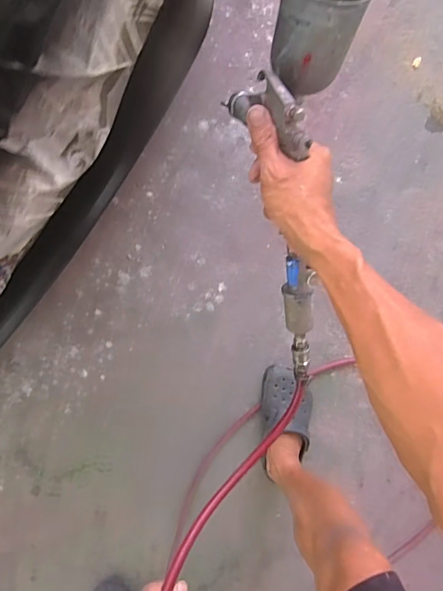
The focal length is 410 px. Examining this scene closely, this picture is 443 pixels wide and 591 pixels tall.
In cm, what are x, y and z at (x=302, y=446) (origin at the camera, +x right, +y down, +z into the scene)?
(18.0, 33.8, 91.6)

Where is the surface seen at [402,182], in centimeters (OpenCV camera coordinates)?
(39.5, -24.6, 87.9)

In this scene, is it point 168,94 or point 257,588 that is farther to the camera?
point 257,588

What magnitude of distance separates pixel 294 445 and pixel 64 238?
24.65 inches

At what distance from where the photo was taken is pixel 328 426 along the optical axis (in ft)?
3.196

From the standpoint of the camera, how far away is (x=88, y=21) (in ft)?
1.063

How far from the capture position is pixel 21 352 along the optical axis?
3.052 ft

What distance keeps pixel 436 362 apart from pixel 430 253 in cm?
70.5

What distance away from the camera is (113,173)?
67.2 centimetres

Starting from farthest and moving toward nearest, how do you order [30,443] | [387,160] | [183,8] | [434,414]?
[30,443] → [387,160] → [183,8] → [434,414]

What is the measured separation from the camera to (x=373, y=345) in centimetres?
31.7

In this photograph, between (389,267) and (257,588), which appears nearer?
(389,267)

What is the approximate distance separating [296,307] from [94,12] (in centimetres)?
34.2

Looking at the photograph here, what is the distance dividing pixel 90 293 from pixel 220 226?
318 millimetres

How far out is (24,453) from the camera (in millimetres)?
970

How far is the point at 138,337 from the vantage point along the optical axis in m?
0.919

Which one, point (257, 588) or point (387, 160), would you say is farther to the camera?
point (257, 588)

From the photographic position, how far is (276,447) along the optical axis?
0.871 meters

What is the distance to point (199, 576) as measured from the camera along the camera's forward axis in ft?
3.446

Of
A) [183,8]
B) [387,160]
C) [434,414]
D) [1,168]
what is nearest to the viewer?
[434,414]

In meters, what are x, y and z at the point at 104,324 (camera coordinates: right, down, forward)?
(-0.257, 0.065, 0.913)

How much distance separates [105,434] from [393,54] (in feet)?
3.429

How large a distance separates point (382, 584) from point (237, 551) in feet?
2.220
